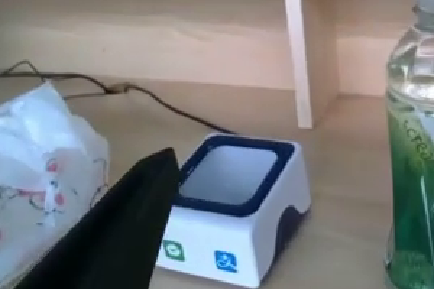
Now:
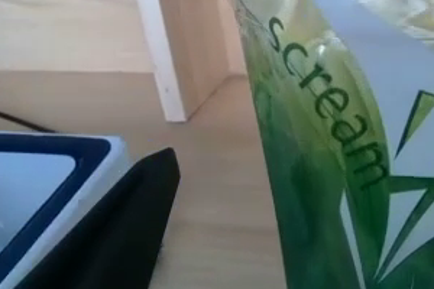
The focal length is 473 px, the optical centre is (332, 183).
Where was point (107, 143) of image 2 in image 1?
[292, 145]
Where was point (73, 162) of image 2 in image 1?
[275, 154]
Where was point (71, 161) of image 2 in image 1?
[274, 154]
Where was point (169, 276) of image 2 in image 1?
[316, 220]
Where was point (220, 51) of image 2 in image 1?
[334, 78]
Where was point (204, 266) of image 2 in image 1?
[334, 216]
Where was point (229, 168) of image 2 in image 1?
[344, 161]
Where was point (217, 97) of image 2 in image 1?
[332, 111]
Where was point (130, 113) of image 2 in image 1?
[274, 119]
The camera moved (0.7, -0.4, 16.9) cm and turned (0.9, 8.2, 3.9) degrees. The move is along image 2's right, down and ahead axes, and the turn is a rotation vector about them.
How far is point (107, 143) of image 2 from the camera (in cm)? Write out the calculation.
Match in image 1: (292, 145)
Lens distortion: small
Corrected for the turn = (292, 145) rotated by (-0.9, -8.2, -3.9) degrees = (220, 157)
Parallax in x = 220 - 107 = 113 px
Pixels from centre = 220 - 332 = -112 px
Depth = (focal length × move right - pixels from centre × move ahead) / parallax = (473 × 0.7 - (-112) × 16.9) / 113 = (331.1 - (-1892.8)) / 113 = 2223.9 / 113 = 19.7 cm
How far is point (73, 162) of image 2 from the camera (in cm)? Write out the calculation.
Match in image 1: (275, 154)
Lens distortion: small
Corrected for the turn = (275, 154) rotated by (-0.9, -8.2, -3.9) degrees = (203, 167)
Parallax in x = 203 - 73 = 130 px
Pixels from centre = 203 - 332 = -129 px
Depth = (focal length × move right - pixels from centre × move ahead) / parallax = (473 × 0.7 - (-129) × 16.9) / 130 = (331.1 - (-2180.1)) / 130 = 2511.2 / 130 = 19.3 cm
